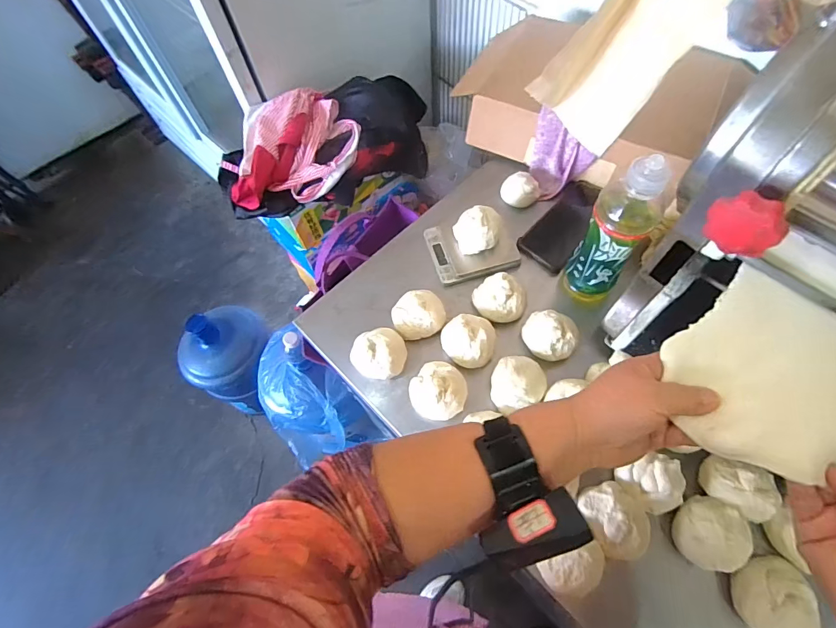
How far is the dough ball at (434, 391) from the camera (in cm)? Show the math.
Opposite edges: (438, 361), (438, 421)
True size ≈ 7.6 cm
Apparent size = 421 - 361 = 60 px
Focal length ≈ 420 px
Depth = focal length · true size / apparent size = 420 · 7.6 / 60 = 53.2 cm
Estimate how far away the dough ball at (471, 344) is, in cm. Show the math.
Opposite edges: (440, 340), (495, 340)
True size ≈ 7.5 cm
Apparent size = 495 - 440 = 55 px
Depth = focal length · true size / apparent size = 420 · 7.5 / 55 = 57.3 cm
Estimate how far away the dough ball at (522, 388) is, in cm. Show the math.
Opposite edges: (490, 384), (547, 384)
True size ≈ 7.4 cm
Apparent size = 547 - 490 = 57 px
Depth = focal length · true size / apparent size = 420 · 7.4 / 57 = 54.5 cm
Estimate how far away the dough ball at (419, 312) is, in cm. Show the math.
Opposite edges: (390, 315), (446, 315)
True size ≈ 7.8 cm
Apparent size = 446 - 390 = 56 px
Depth = focal length · true size / apparent size = 420 · 7.8 / 56 = 58.5 cm
